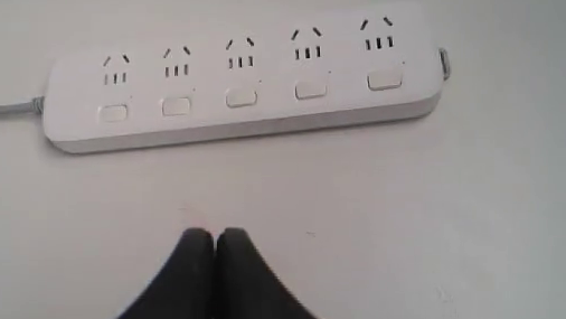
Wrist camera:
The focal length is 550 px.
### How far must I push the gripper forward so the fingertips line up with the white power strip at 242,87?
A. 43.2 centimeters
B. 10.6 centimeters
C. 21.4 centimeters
C. 21.4 centimeters

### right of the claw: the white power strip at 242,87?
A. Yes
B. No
A. Yes

